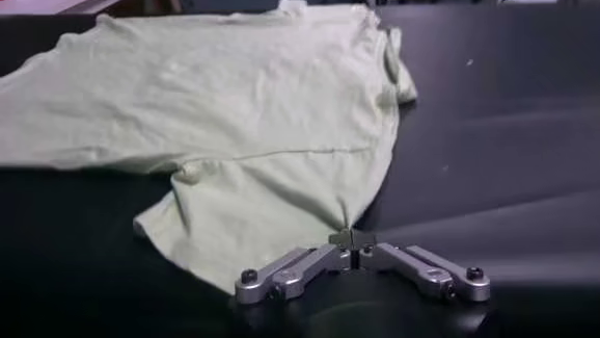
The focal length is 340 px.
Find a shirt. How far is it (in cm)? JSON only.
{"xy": [240, 106], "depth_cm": 39.5}
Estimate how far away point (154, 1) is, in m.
1.234
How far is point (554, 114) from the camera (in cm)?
36.1
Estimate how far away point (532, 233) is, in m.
0.249
